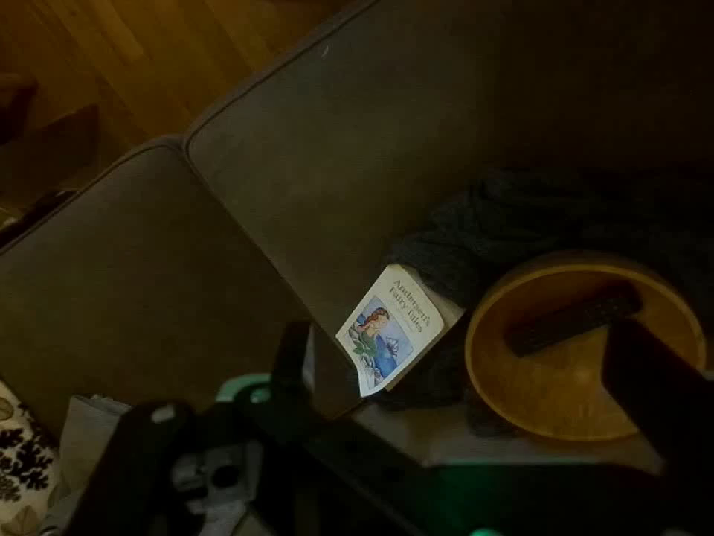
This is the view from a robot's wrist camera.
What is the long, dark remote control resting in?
A wooden bowl
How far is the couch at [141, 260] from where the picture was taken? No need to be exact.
Its depth is about 88 centimetres.
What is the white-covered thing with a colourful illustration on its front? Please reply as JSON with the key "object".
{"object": "book"}
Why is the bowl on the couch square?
The bowl isn't square; it's round.
